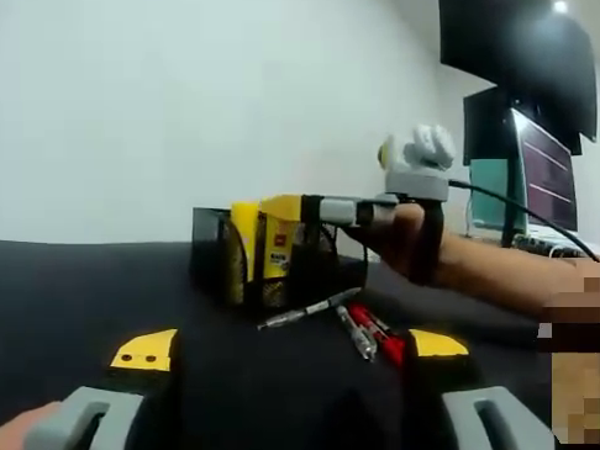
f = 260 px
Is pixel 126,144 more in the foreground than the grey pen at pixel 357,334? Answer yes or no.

no

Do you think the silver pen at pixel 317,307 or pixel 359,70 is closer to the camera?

the silver pen at pixel 317,307

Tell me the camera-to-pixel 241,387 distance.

139 mm

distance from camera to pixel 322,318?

264 mm

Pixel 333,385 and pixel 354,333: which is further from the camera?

pixel 354,333

